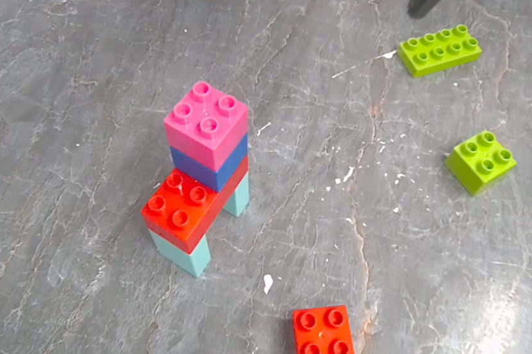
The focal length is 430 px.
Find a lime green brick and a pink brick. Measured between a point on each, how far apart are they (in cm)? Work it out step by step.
Lime green brick: at (434, 51), depth ≈ 35.9 cm
Pink brick: at (209, 118), depth ≈ 21.3 cm
Difference in the image plane ≈ 18.6 cm
Depth difference = 35.9 - 21.3 = 14.6 cm
Total distance = √(difference in the image plane² + depth difference²) = √(18.6² + 14.6²) = 23.6 cm
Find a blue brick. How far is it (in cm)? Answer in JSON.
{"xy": [213, 179], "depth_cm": 23.1}
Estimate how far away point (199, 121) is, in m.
0.216
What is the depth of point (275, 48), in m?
0.376
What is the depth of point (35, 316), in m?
0.265
